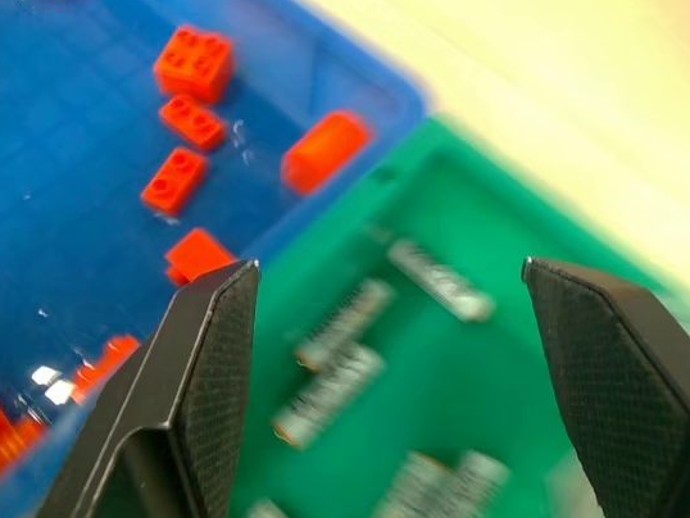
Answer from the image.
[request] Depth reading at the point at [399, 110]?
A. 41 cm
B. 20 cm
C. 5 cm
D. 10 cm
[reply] B.
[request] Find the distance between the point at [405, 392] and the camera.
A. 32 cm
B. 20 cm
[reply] B.
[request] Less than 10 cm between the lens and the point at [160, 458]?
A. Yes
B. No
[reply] A.
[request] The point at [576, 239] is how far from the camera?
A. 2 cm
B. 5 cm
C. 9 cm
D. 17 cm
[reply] D.
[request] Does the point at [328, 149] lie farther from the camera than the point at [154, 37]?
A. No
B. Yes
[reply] A.
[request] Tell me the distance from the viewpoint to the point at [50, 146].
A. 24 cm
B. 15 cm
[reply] A.
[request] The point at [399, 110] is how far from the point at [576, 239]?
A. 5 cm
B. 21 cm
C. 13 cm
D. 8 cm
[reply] D.
